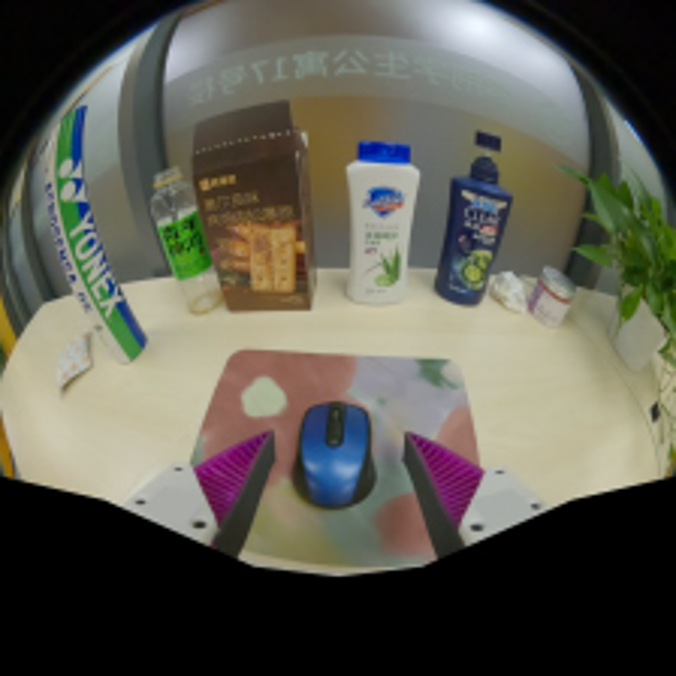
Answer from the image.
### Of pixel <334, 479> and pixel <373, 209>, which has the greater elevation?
pixel <373, 209>

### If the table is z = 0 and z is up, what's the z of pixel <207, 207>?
approx. 6.0 in

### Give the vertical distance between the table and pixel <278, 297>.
approx. 0.9 in

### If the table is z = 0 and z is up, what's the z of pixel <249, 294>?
approx. 1.2 in

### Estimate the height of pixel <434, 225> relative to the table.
approx. 1.6 in

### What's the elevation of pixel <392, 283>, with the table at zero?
approx. 1.4 in

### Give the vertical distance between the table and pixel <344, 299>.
approx. 0.0 in

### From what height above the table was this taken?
approx. 8.5 in

